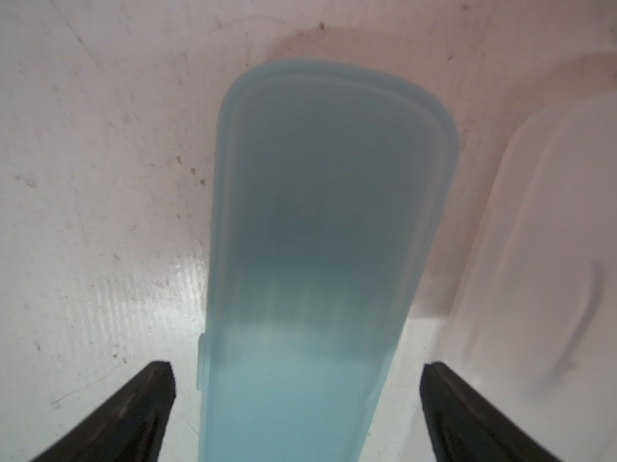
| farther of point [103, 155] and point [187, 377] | point [187, 377] |
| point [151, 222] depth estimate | 0.103 m |
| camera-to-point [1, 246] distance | 0.106 m |
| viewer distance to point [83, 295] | 0.112 m |
